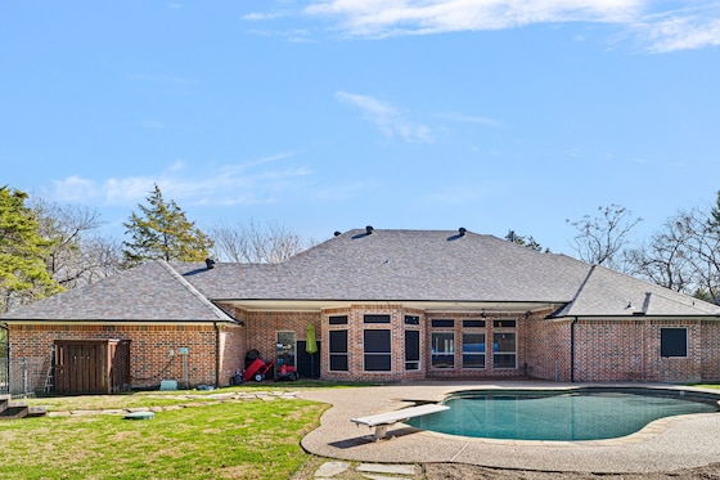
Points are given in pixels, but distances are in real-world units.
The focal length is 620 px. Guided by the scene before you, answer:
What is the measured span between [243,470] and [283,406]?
6.02 metres

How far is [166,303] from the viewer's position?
62.1 ft

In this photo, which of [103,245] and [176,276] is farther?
[103,245]

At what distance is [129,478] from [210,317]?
37.6 feet

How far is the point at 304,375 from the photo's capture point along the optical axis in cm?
2245

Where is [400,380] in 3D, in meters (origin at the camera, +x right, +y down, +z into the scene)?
(1.35, 4.67, 20.45)

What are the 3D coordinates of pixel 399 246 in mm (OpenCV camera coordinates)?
(1569, 260, 24524)

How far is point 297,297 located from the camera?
20313 millimetres

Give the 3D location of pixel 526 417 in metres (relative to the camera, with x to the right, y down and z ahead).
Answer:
(3.40, 3.62, 12.43)

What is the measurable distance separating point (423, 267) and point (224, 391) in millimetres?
9203

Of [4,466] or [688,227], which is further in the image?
[688,227]

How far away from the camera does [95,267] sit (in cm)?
3789

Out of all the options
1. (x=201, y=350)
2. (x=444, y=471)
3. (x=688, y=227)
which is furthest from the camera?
(x=688, y=227)

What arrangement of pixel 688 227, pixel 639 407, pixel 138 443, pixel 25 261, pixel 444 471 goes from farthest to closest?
pixel 688 227
pixel 25 261
pixel 639 407
pixel 138 443
pixel 444 471

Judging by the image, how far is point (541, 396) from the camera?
642 inches

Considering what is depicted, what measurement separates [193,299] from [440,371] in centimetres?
952

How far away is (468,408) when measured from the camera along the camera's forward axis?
547 inches

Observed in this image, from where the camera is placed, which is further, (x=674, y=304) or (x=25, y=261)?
(x=25, y=261)

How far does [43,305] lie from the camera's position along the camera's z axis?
60.7 ft

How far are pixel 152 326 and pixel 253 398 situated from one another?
16.6 feet

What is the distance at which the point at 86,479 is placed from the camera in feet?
22.7

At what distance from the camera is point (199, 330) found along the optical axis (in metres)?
18.3

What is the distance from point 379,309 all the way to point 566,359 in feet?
20.8
